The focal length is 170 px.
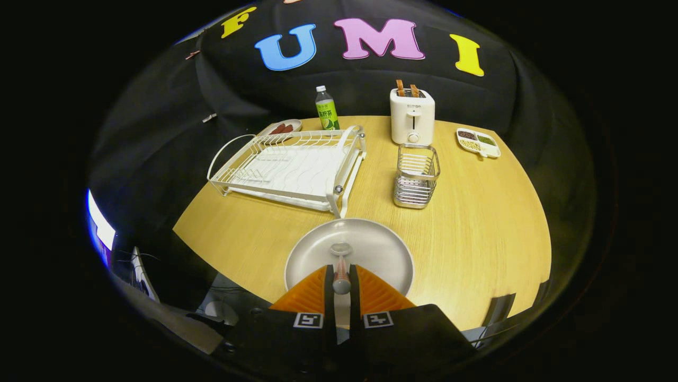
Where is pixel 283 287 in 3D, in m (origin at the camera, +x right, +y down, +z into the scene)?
(-0.100, 0.171, 0.240)

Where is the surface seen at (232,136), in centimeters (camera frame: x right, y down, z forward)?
(-69.7, -44.3, 85.6)

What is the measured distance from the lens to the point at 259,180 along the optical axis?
0.449 meters

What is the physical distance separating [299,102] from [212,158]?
0.632m

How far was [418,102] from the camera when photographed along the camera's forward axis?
33.1 cm

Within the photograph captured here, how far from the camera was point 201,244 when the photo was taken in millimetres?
340

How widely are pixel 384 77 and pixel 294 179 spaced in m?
0.607

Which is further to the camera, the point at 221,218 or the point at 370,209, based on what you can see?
the point at 221,218

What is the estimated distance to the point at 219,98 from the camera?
64.8 cm

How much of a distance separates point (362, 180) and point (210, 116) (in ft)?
3.266

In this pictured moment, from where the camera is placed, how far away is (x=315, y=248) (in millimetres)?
273

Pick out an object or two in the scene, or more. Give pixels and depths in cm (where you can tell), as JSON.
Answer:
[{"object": "spoon", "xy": [341, 265]}, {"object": "plate", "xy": [323, 254], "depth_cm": 26.3}, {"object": "table", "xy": [476, 239], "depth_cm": 22.8}]

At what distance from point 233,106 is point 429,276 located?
47.27 inches

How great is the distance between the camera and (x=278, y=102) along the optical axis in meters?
0.719

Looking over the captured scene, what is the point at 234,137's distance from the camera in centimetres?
87.2

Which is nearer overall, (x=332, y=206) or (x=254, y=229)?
(x=332, y=206)

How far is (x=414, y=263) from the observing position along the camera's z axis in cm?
23.4

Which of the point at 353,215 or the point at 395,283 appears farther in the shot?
the point at 353,215
